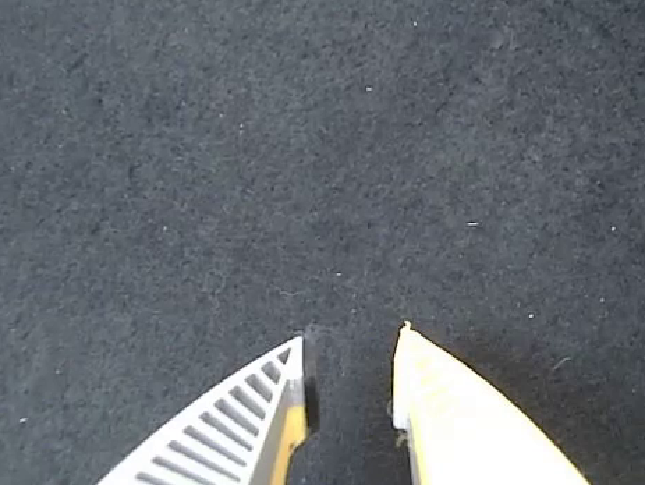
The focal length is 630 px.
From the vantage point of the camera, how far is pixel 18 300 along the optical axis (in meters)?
0.159

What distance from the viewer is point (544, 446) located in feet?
0.307

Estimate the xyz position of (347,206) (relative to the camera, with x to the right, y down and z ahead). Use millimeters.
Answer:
(6, -9, 156)

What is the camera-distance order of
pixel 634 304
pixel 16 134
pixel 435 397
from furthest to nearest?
1. pixel 16 134
2. pixel 634 304
3. pixel 435 397

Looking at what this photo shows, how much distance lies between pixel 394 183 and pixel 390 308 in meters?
0.031

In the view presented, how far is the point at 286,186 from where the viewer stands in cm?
15.9

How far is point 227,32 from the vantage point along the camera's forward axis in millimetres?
168

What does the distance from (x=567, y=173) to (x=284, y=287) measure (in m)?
0.074

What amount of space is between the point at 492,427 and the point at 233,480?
4.0cm

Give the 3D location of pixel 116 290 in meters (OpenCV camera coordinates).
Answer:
(-0.050, 0.012, 0.157)

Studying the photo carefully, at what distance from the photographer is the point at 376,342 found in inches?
5.86

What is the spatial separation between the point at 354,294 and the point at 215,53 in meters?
0.073

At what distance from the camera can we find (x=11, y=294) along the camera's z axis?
16.0 centimetres

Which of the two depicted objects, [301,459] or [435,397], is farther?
[301,459]

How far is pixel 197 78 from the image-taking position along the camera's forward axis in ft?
0.545

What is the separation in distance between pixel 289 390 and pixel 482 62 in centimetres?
9.7

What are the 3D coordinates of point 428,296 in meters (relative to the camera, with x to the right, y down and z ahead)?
(0.025, 0.013, 0.150)

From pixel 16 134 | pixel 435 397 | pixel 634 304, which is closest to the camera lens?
pixel 435 397

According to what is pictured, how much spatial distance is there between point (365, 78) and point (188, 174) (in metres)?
0.051

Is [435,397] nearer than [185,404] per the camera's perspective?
Yes

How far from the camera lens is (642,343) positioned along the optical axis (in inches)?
5.64

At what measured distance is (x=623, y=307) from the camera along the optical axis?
0.476 ft
